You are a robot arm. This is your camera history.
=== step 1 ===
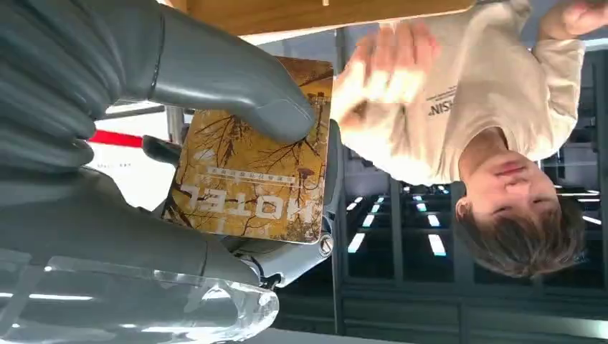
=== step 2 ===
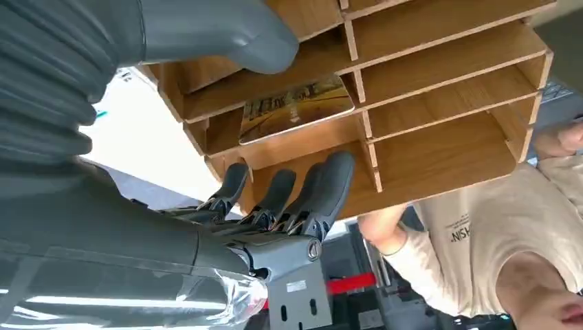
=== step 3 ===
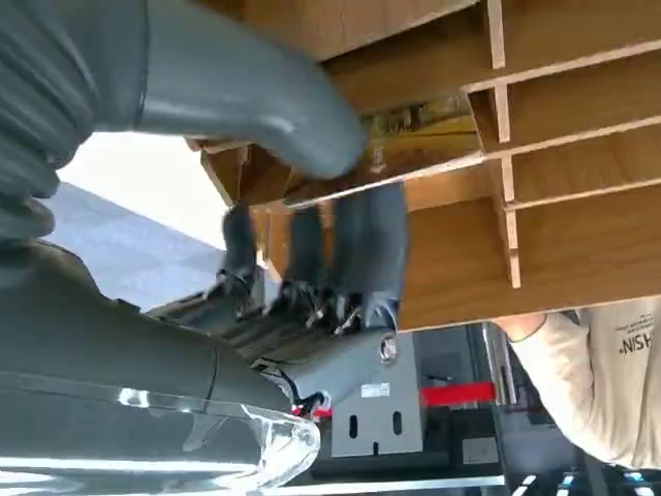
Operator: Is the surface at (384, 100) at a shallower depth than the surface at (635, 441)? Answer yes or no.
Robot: yes
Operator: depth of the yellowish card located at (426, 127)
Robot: ~12.3cm
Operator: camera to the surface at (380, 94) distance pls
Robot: ~13.7cm
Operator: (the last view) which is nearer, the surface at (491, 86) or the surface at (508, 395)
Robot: the surface at (491, 86)
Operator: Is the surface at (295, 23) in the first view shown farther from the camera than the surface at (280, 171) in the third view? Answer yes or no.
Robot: yes
